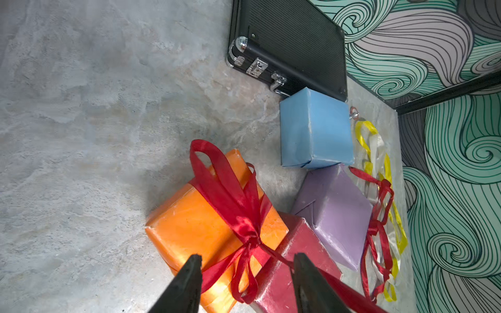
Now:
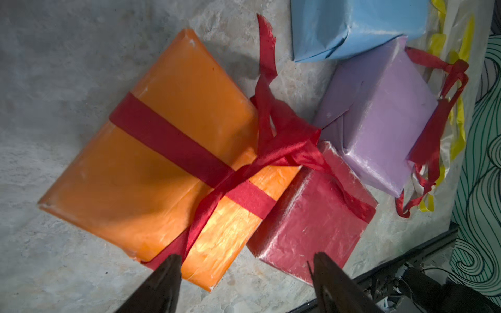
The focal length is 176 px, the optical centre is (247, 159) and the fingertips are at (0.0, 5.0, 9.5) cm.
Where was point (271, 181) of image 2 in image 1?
[269, 237]
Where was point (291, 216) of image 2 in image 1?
[280, 269]
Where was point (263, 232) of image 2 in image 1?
[261, 278]
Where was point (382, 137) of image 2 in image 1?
[338, 221]
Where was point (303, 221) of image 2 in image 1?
[288, 275]
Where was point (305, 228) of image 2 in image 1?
[289, 282]
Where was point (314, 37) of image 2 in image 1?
[294, 156]
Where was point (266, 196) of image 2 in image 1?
[265, 248]
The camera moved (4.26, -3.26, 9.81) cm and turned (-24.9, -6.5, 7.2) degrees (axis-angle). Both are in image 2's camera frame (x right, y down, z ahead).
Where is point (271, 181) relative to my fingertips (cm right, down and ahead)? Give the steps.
Same point in image 1: (269, 237)
Lens distortion: small, but non-square pixels can throw off triangulation
Depth ≈ 15.4 cm
Right of the camera = (x − centre x) × depth / focal length = (271 − 247) × 15.4 / 176 = 2.1 cm
Down from the camera = (y − centre y) × depth / focal length = (181 − 159) × 15.4 / 176 = 1.9 cm
From the fingertips = (right, down, depth) − fingertips = (2.1, 1.9, 15.4) − (0.0, 5.0, 9.5) = (2.1, -3.1, 5.9) cm
Between the fingers? no
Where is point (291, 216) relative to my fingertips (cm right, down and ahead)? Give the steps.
Same point in image 1: (280, 269)
Lens distortion: small, but non-square pixels can throw off triangulation
Depth ≈ 17.4 cm
Right of the camera ≈ 4.4 cm
Down from the camera ≈ 5.3 cm
From the fingertips = (right, down, depth) − fingertips = (4.4, 5.3, 17.4) − (0.0, 5.0, 9.5) = (4.4, 0.3, 7.9) cm
Between the fingers? no
